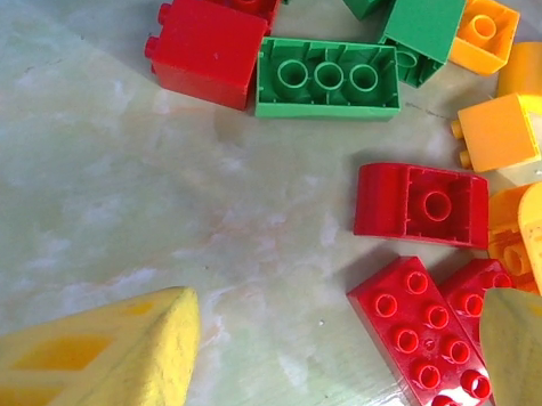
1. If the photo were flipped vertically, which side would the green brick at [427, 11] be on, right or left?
right
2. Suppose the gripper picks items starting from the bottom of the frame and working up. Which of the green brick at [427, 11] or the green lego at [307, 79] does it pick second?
the green brick
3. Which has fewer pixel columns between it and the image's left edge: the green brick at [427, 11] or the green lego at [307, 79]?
the green lego
